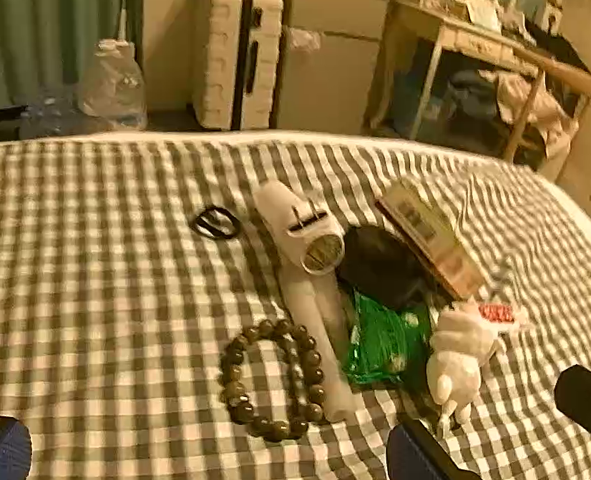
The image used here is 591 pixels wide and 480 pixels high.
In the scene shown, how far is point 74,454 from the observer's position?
0.195 meters

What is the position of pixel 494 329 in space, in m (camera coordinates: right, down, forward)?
(0.136, 0.055, 0.271)

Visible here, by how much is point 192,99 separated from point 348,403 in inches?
68.56

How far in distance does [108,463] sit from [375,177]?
1.101 feet

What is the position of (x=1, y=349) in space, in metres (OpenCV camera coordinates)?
(-0.189, 0.068, 0.232)

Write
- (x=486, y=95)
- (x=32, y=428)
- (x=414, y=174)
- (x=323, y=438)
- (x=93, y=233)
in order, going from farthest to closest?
(x=486, y=95) > (x=414, y=174) > (x=93, y=233) > (x=323, y=438) > (x=32, y=428)

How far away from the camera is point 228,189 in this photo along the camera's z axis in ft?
1.277

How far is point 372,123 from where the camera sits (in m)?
2.088

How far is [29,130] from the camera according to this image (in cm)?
131.8

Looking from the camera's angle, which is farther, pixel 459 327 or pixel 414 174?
pixel 414 174

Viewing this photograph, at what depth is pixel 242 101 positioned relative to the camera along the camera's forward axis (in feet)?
5.313

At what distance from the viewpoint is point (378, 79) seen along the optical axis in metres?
1.965

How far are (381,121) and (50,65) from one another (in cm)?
157.7

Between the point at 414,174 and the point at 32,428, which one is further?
the point at 414,174

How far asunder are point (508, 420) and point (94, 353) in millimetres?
297

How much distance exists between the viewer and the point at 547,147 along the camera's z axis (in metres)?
1.459

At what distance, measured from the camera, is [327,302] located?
30.9 centimetres

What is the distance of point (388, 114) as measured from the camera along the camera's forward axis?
2090 mm

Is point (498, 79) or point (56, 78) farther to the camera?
point (56, 78)

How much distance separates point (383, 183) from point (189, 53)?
1.650 m

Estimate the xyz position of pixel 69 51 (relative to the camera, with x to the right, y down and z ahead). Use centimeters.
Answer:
(-95.1, -87.7, 164.9)

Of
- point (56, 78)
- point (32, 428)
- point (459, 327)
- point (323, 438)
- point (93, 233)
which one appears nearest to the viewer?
point (32, 428)

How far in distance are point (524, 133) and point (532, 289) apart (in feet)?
4.328
